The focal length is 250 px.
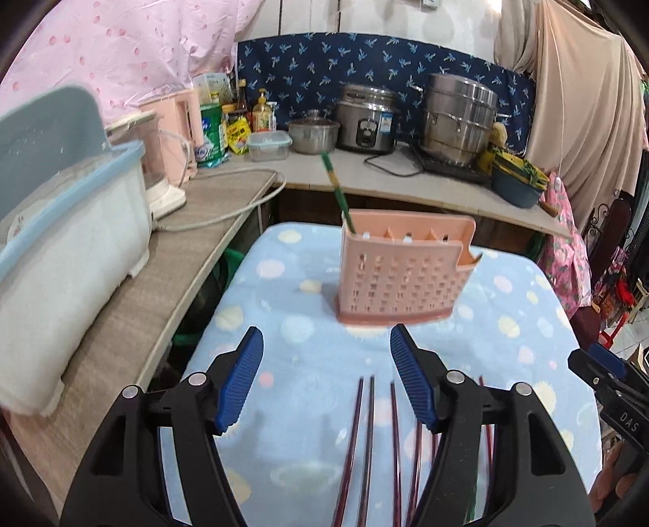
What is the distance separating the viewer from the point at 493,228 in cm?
74.9

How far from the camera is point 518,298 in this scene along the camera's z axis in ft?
1.249

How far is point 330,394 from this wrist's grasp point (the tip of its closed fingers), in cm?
17.8

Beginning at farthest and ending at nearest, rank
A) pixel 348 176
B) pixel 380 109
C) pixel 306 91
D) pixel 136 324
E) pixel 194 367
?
1. pixel 306 91
2. pixel 380 109
3. pixel 348 176
4. pixel 194 367
5. pixel 136 324

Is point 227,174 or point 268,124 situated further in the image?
point 268,124

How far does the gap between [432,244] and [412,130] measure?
3.386 ft

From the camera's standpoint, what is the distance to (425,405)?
0.068 meters

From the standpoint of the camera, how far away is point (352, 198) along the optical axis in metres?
0.734

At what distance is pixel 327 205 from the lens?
783 millimetres

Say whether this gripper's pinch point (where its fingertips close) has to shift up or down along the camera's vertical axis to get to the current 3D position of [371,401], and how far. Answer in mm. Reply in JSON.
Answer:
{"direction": "down", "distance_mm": 127}

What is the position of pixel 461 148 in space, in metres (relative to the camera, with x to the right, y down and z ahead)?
(0.456, -0.383, 0.683)

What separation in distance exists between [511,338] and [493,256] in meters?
0.234

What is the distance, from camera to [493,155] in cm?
75.9

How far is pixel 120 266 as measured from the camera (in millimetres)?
247

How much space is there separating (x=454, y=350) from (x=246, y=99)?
112.4 centimetres

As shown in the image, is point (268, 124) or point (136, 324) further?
point (268, 124)

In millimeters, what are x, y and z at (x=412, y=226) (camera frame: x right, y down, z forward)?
(115, -48, 313)

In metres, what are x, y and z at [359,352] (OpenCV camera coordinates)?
(0.045, 0.116, 0.307)

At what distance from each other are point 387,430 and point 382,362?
3.57 inches

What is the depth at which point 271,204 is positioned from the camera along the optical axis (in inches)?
31.09

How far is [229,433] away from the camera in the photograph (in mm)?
216

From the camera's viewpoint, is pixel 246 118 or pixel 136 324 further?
pixel 246 118

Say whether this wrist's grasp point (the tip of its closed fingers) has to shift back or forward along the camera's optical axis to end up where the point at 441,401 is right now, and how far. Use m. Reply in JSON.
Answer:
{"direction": "back", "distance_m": 0.065}

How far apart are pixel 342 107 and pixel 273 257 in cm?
65.2

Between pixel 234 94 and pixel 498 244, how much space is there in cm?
131.4

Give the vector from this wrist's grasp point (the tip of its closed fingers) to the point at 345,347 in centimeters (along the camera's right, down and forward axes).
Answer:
(2.7, 7.6, 18.2)

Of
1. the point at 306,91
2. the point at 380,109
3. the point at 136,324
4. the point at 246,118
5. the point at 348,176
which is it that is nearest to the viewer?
the point at 136,324
